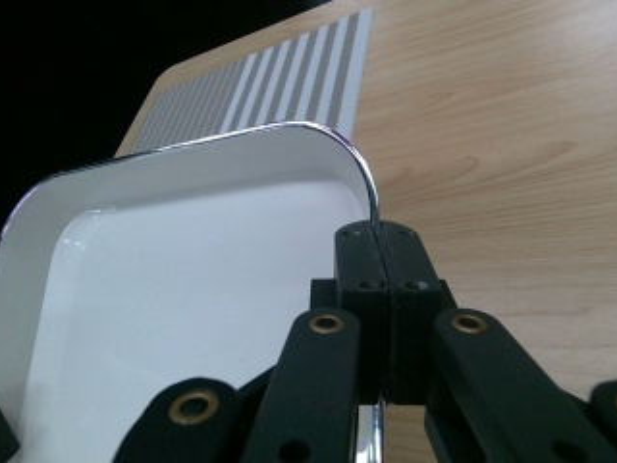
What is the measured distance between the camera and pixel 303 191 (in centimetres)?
15.6

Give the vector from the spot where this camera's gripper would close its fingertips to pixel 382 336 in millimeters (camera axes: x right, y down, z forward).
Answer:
(-4, 13, -36)

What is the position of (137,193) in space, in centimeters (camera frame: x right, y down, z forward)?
(-7.1, -1.6, 18.1)

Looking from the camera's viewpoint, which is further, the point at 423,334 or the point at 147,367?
the point at 147,367

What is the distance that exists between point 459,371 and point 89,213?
0.588 feet

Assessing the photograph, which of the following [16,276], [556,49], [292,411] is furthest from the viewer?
[556,49]

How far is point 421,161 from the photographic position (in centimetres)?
26.4

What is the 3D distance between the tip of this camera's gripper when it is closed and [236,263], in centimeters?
6.4

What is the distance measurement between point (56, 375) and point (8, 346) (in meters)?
0.021

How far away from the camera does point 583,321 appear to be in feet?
0.565

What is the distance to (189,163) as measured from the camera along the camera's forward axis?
0.539 feet

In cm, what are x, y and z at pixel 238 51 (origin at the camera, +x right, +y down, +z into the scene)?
(-8.0, -20.8, 48.8)

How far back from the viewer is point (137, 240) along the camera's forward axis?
0.593 ft

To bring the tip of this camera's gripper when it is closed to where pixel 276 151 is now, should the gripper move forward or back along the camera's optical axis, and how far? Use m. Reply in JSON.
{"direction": "forward", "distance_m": 0.035}

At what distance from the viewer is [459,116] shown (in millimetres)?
267

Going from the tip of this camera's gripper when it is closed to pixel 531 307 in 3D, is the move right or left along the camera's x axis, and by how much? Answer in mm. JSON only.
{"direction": "right", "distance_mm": 86}

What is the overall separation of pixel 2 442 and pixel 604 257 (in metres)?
0.241

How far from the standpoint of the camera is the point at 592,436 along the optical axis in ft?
0.147

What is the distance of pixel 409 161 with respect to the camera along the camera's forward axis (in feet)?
0.883

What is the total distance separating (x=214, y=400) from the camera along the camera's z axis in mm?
53

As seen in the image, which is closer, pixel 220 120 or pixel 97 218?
pixel 97 218

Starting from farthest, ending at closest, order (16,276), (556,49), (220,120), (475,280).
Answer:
1. (220,120)
2. (556,49)
3. (475,280)
4. (16,276)

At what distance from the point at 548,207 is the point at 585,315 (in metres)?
0.059

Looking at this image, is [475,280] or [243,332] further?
[475,280]

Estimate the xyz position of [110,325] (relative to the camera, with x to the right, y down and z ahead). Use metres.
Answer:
(-0.078, 0.037, 0.172)

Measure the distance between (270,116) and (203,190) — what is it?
8.76 inches

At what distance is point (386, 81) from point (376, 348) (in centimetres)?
28.7
